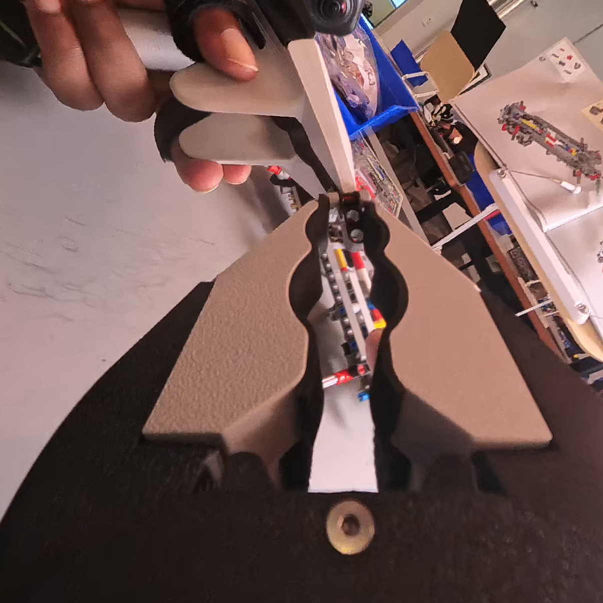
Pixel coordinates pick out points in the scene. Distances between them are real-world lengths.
d(the spot at pixel (590, 51), the spot at pixel (357, 51)) - 472.1 cm
the spot at pixel (511, 105) z distance from camera - 49.7 cm
camera proximity the spot at pixel (590, 51) vs the spot at pixel (2, 218) - the spot at pixel (2, 218)
